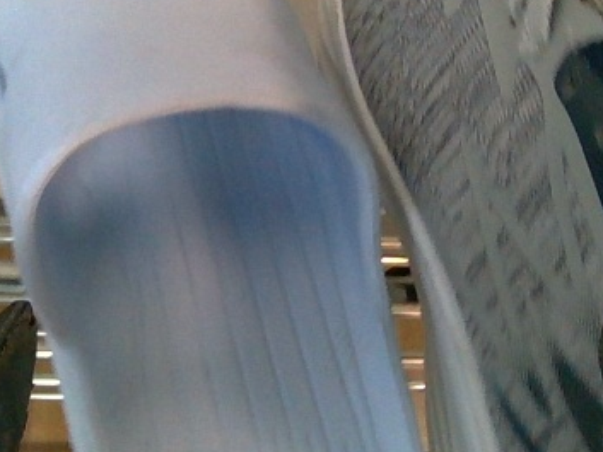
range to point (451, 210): 16.3cm.
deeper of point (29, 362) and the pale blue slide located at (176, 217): The pale blue slide located at (176, 217).
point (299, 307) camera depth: 16.9cm.
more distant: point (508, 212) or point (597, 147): Point (508, 212).
